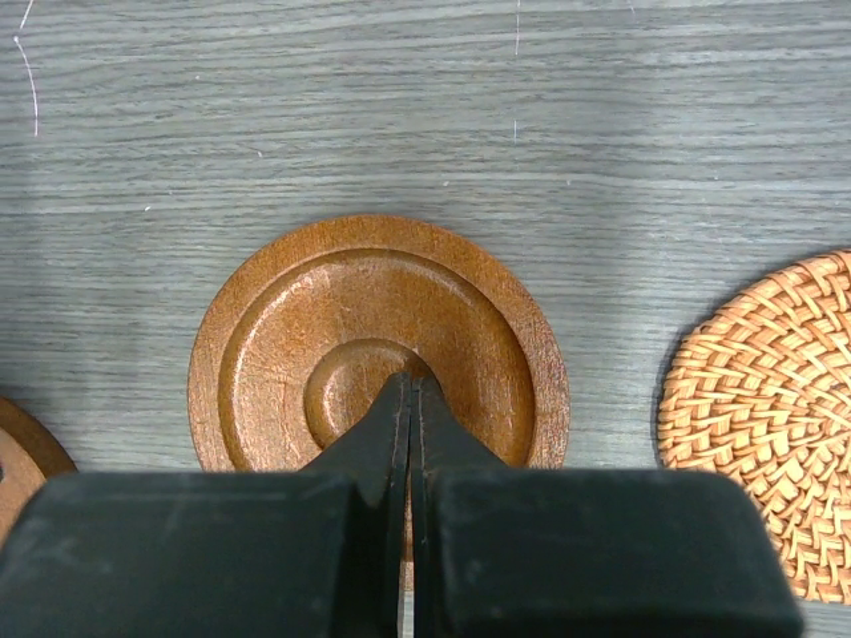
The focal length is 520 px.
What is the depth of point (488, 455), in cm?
8.8
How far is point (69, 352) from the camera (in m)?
0.167
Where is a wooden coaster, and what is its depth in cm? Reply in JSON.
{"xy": [266, 346], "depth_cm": 14.9}
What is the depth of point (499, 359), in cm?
14.5
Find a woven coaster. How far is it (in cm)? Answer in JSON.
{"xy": [758, 425], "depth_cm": 14.1}
